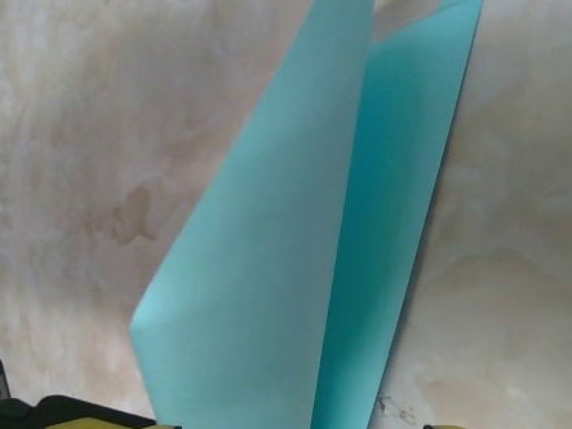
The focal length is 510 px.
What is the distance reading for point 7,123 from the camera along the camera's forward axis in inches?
15.90

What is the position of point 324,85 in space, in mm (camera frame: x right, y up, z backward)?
(8, 26, -107)

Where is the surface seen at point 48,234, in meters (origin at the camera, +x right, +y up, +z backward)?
(-0.155, -0.013, -0.334)

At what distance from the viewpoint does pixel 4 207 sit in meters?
0.404

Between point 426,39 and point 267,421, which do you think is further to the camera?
point 426,39

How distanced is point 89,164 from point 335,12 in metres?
0.218

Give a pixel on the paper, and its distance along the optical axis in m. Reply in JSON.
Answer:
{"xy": [288, 292], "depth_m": 0.109}

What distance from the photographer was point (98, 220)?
0.918 ft

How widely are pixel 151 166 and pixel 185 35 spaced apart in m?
0.059

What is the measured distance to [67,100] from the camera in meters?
0.314

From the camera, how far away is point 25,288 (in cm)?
36.6

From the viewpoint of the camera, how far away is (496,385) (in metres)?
0.117

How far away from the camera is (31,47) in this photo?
0.364m

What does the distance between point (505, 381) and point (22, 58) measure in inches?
15.19

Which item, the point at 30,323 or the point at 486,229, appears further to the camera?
the point at 30,323

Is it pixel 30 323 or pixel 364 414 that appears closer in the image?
pixel 364 414

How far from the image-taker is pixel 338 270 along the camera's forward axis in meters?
0.152

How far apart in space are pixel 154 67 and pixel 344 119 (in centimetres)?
15.8
